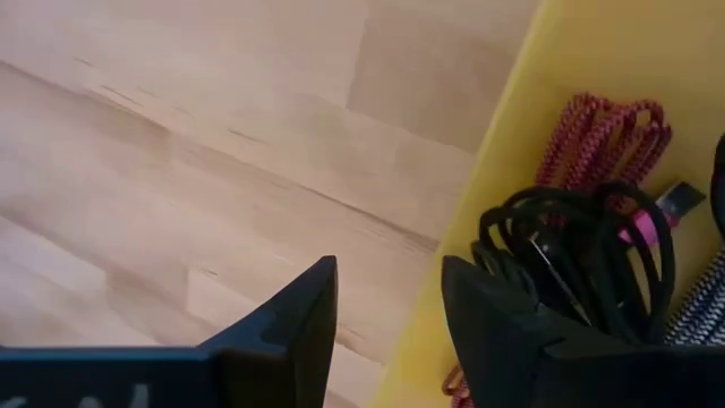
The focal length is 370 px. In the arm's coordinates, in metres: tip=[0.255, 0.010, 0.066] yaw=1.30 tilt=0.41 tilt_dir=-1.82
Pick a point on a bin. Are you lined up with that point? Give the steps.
Bin: at (628, 50)
Going straight down, the gripper lands at: (444, 194)
Gap right in the picture: about 0.060 m
Gap up in the picture: about 0.062 m
Picture right, in the arm's axes = (cos(yaw), sin(yaw)) = (cos(1.30), sin(1.30)) = (0.267, 0.964)
Picture up, in the arm's axes = (-sin(yaw), cos(yaw)) = (-0.964, 0.267)
Move = gap right * picture right + gap up * picture up = 0.060 * (0.267, 0.964) + 0.062 * (-0.964, 0.267) = (-0.044, 0.074) m
New position = tip + move = (0.255, 0.010) + (-0.044, 0.074) = (0.211, 0.084) m
Distance to move = sqrt((-0.044)^2 + 0.074^2) = 0.086 m
Lined up (within 0.02 m)? 0.086 >= 0.02, so no
